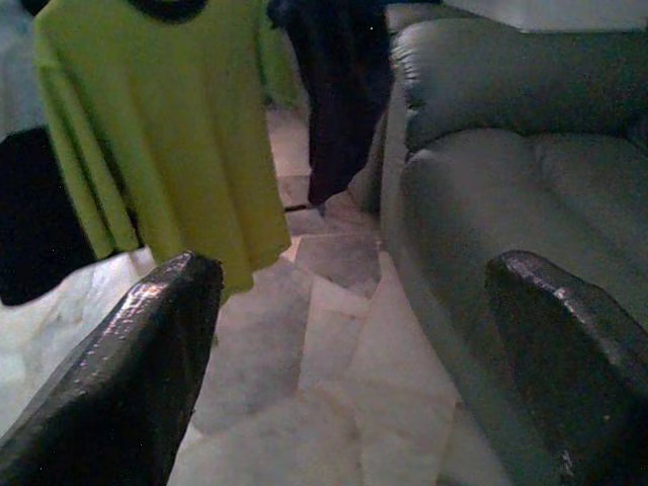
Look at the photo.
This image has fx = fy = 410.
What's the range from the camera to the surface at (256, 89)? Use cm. 63.9
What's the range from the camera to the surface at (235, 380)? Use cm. 87.1
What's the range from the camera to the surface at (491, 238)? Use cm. 59.7
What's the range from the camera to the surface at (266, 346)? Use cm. 93.5
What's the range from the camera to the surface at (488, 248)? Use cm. 59.5
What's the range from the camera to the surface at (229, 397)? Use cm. 84.5
